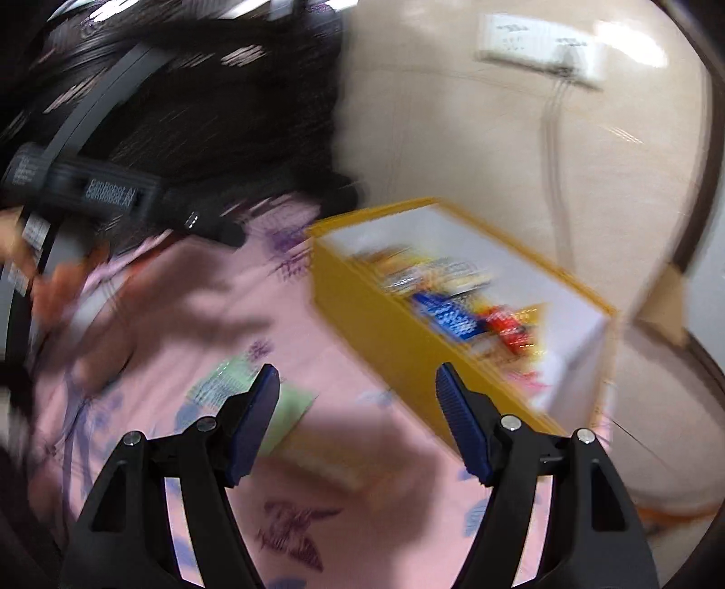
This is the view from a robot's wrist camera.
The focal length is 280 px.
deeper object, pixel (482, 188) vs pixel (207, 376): Pixel (482, 188)
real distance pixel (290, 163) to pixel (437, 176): 0.300 metres
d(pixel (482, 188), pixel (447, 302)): 0.195 metres
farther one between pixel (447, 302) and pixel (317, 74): Pixel (317, 74)
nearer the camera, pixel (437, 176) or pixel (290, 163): Pixel (437, 176)
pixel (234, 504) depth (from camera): 0.170 metres
